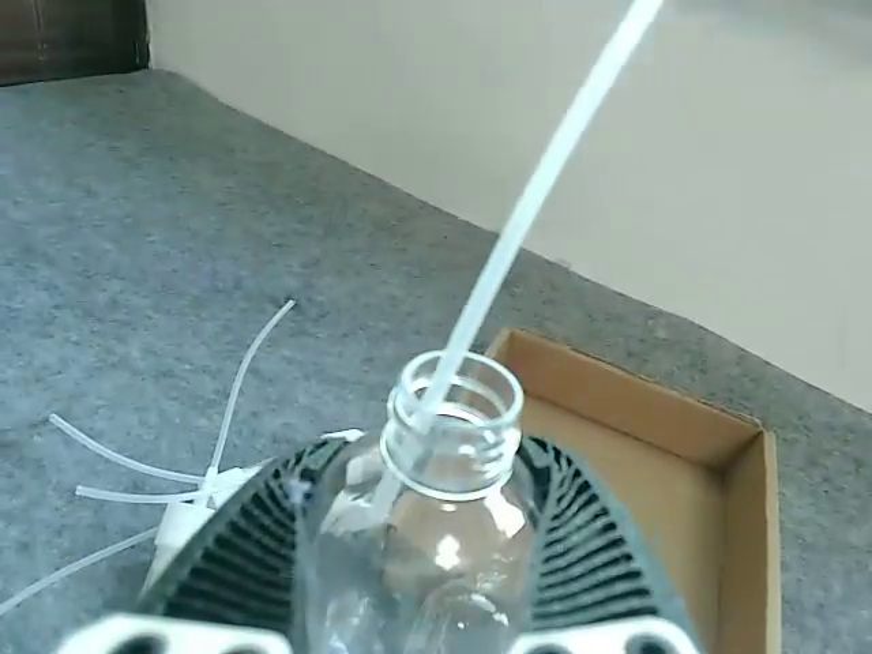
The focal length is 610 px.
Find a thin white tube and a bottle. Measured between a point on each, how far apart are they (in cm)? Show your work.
Thin white tube: at (59, 575), depth ~ 23.8 cm
Bottle: at (418, 572), depth ~ 9.8 cm
Offset in the image plane ~ 15.8 cm
Depth offset = 23.8 - 9.8 = 14.0 cm
Total distance = sqrt(offset in the image plane**2 + depth offset**2) = sqrt(15.8**2 + 14.0**2) = 21.1 cm
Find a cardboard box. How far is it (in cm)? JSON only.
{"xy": [686, 463], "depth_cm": 34.8}
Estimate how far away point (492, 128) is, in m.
0.494
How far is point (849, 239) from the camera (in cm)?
38.9
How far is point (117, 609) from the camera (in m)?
0.232
